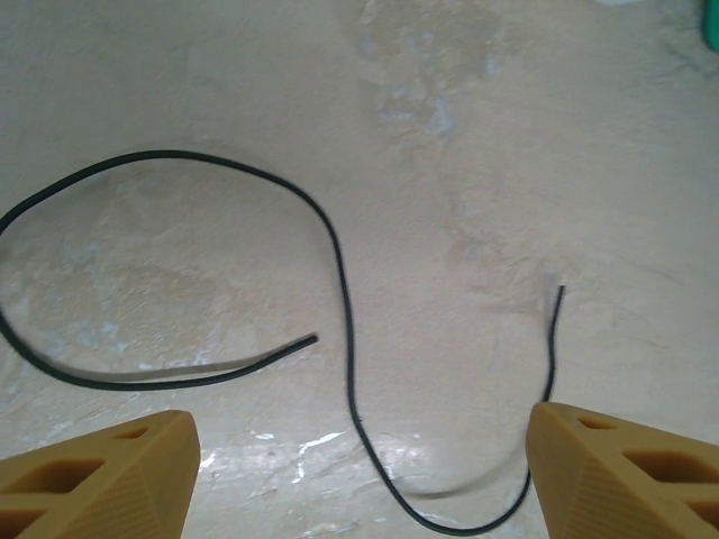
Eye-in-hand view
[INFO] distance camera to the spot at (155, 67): 0.18 m.
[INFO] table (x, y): (506, 135)
